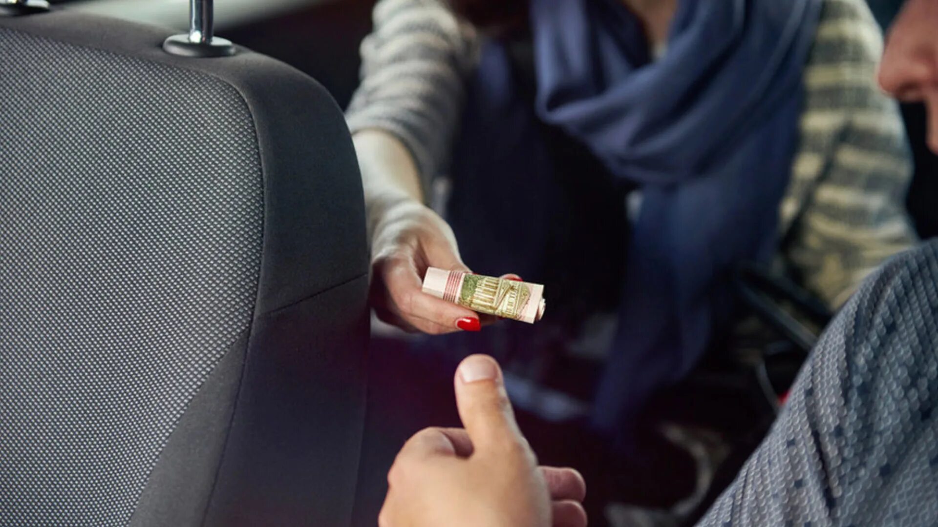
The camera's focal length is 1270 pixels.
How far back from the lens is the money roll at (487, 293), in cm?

That's 73.9 cm.

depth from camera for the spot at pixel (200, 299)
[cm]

It's about 68.2 cm away.

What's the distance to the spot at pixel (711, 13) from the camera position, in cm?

105.8 cm from the camera.

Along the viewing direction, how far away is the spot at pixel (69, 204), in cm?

Roughly 70.6 cm.

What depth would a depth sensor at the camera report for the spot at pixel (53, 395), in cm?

Maybe 71.7 cm.

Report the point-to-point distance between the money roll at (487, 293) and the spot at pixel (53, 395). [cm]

Approximately 25.3 cm.

